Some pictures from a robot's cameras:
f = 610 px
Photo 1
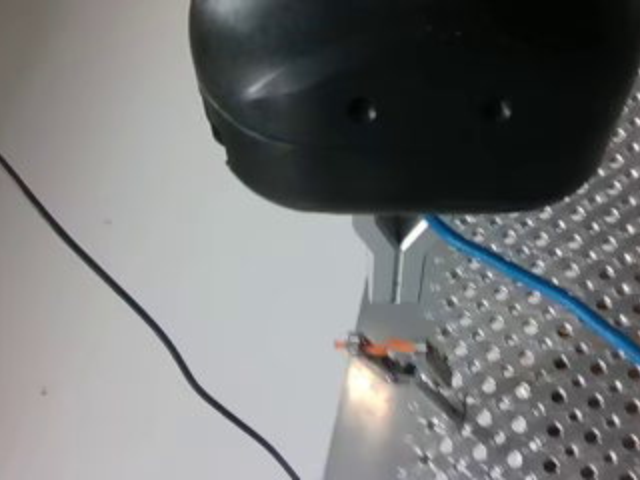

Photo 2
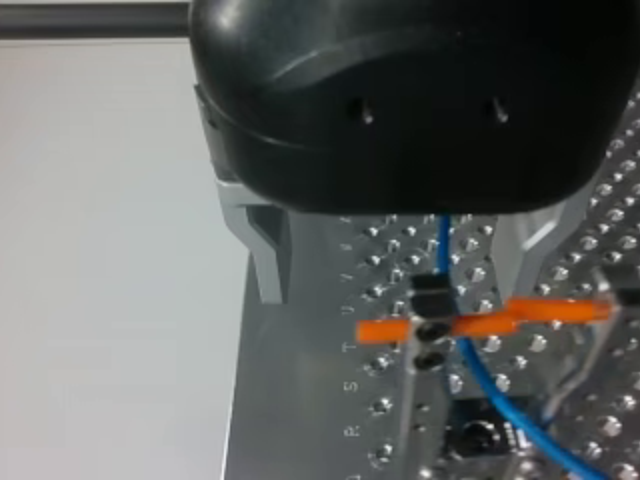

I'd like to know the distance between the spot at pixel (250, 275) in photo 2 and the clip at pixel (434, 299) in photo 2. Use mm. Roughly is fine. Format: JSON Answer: {"estimate_mm": 228}
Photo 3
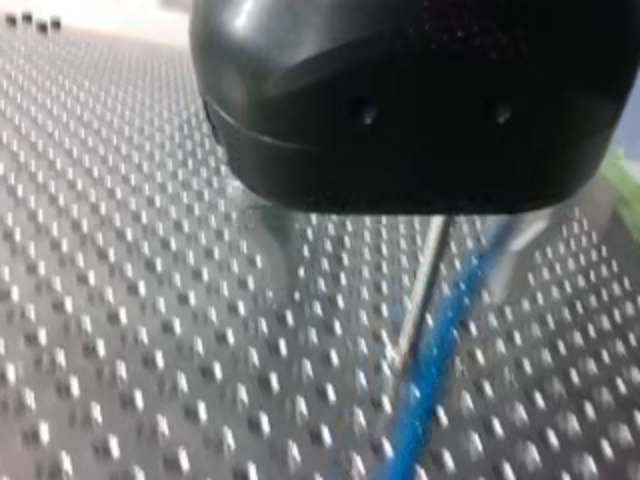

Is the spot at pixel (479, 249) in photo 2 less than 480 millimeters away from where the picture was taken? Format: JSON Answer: {"estimate": true}
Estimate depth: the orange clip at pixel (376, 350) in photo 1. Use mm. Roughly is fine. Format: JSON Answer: {"estimate_mm": 233}
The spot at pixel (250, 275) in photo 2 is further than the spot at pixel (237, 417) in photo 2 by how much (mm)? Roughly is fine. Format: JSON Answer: {"estimate_mm": 50}
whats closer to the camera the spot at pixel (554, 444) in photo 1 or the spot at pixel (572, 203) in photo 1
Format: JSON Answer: {"estimate": "spot at pixel (554, 444) in photo 1"}
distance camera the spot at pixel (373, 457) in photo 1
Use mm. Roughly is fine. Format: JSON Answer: {"estimate_mm": 369}
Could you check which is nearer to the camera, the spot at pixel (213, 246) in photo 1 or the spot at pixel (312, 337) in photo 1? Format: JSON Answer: {"estimate": "spot at pixel (312, 337) in photo 1"}
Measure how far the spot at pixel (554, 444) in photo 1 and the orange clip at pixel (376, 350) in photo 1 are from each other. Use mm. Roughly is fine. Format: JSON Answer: {"estimate_mm": 170}
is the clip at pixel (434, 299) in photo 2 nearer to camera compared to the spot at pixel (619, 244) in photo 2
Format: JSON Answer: {"estimate": true}
